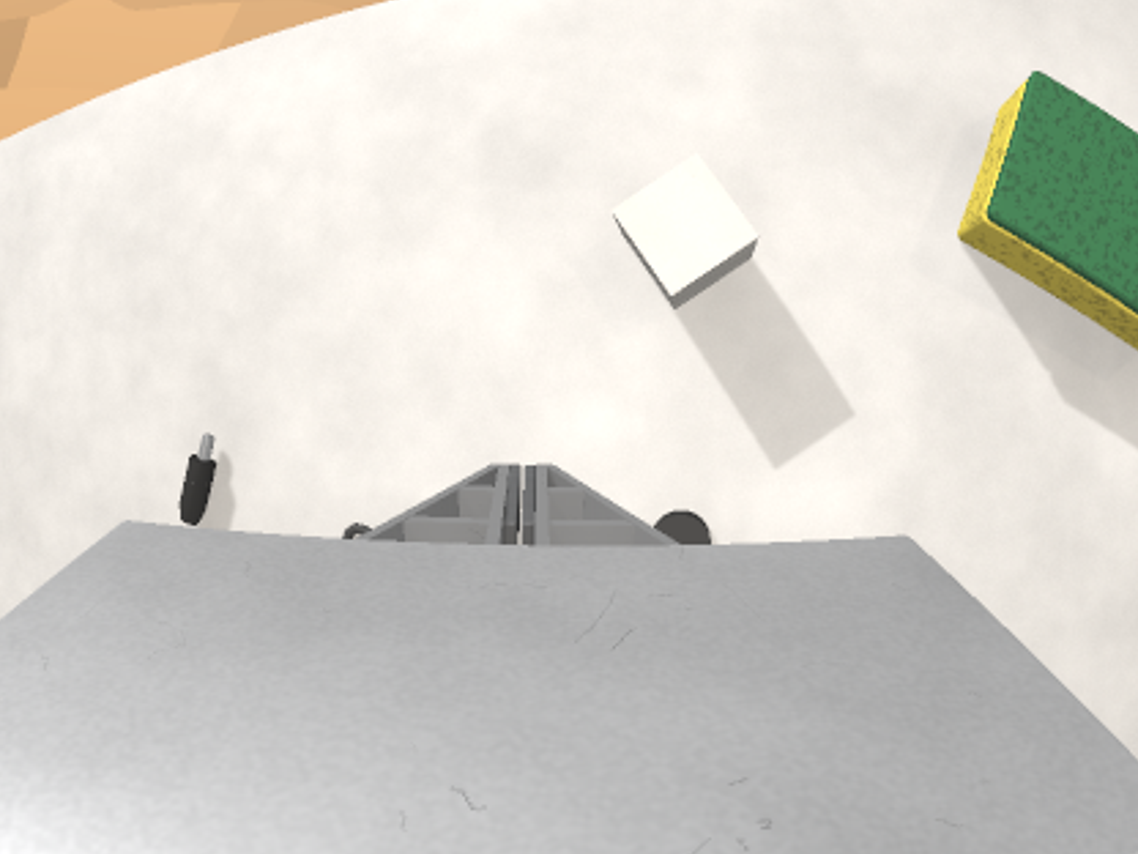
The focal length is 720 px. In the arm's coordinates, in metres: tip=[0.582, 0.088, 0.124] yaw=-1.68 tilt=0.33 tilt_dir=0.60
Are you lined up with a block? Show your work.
Block: at (685, 231)
Going straight down, the gripper lands at: (590, 454)
Gap right in the image ≈ 0.033 m
Gap up in the image ≈ 0.070 m
Image right, in the arm's axes = (cos(yaw), sin(yaw)) = (cos(-1.68), sin(-1.68)) = (-0.109, -0.994)
Image up, in the arm's axes = (-sin(yaw), cos(yaw)) = (0.994, -0.109)
Move = gap right · image right + gap up · image up = 0.033 · (-0.109, -0.994) + 0.070 · (0.994, -0.109) = (0.066, -0.040) m
Target = tip + move = (0.582, 0.088) + (0.066, -0.040) = (0.648, 0.048) m
Length of the move = √(0.066² + (-0.040)²) = 0.077 m
Lined up (within 0.02 m)? 0.077 ≥ 0.02, so no
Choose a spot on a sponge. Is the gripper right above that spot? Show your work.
Sponge: at (1095, 217)
Going straight down, the gripper lands at: (590, 454)
Gap right in the image ≈ 0.172 m
Gap up in the image ≈ 0.078 m
Image right, in the arm's axes = (cos(yaw), sin(yaw)) = (cos(-1.68), sin(-1.68)) = (-0.109, -0.994)
Image up, in the arm's axes = (-sin(yaw), cos(yaw)) = (0.994, -0.109)
Move = gap right · image right + gap up · image up = 0.172 · (-0.109, -0.994) + 0.078 · (0.994, -0.109) = (0.059, -0.179) m
Target = tip + move = (0.582, 0.088) + (0.059, -0.179) = (0.641, -0.091) m
Length of the move = √(0.059² + (-0.179)²) = 0.188 m
Lined up (within 0.02 m)? 0.188 ≥ 0.02, so no
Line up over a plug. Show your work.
Plug: at (198, 483)
Going straight down, the gripper lands at: (590, 454)
Gap right in the image ≈ -0.159 m
Gap up in the image ≈ -0.018 m
Image right, in the arm's axes = (cos(yaw), sin(yaw)) = (cos(-1.68), sin(-1.68)) = (-0.109, -0.994)
Image up, in the arm's axes = (-sin(yaw), cos(yaw)) = (0.994, -0.109)
Move = gap right · image right + gap up · image up = -0.159 · (-0.109, -0.994) + (-0.018) · (0.994, -0.109) = (-0.001, 0.160) m
Target = tip + move = (0.582, 0.088) + (-0.001, 0.160) = (0.581, 0.248) m
Length of the move = √((-0.001)² + 0.160²) = 0.160 m
Lined up to begin with (within 0.02 m)? 0.160 ≥ 0.02, so no
